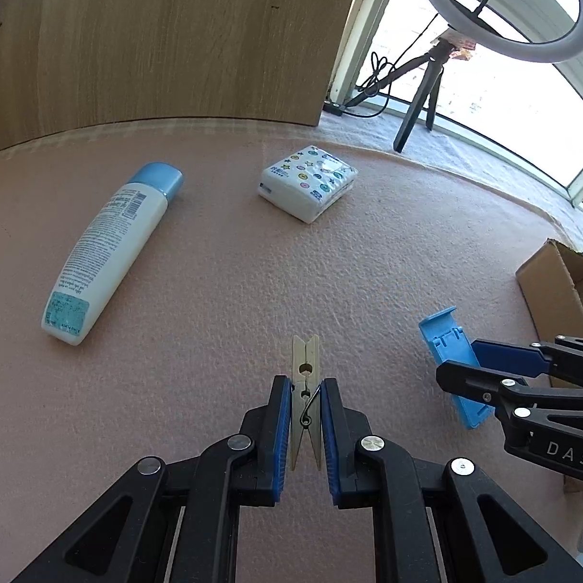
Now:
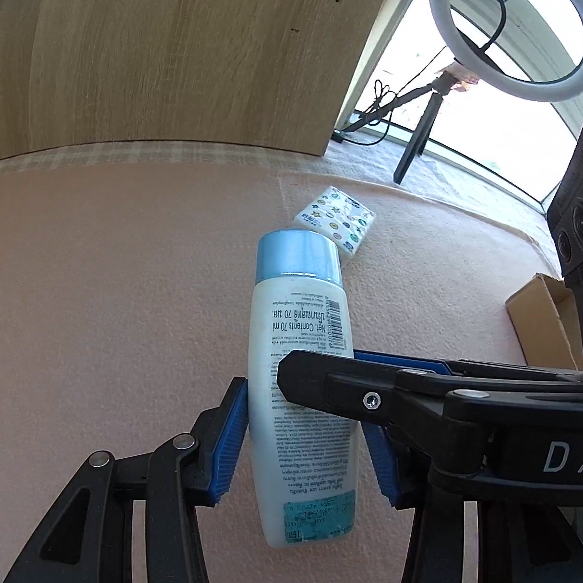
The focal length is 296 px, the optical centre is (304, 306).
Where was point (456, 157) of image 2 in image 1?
[471, 134]
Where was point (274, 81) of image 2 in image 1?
[260, 55]
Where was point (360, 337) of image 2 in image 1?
[324, 287]
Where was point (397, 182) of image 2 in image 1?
[397, 150]
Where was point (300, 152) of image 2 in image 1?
[292, 122]
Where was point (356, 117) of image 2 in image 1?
[357, 92]
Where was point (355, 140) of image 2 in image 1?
[355, 113]
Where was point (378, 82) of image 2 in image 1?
[374, 54]
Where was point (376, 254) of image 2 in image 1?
[358, 211]
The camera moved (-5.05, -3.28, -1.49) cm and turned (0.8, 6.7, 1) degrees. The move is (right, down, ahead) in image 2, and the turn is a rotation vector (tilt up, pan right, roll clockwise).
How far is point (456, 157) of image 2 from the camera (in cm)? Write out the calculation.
Same point in image 1: (471, 134)
Lens distortion: too large to triangulate
Depth ~ 55.7 cm
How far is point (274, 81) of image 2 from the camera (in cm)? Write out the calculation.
Same point in image 1: (260, 55)
Lens distortion: too large to triangulate
Depth ~ 25.1 cm
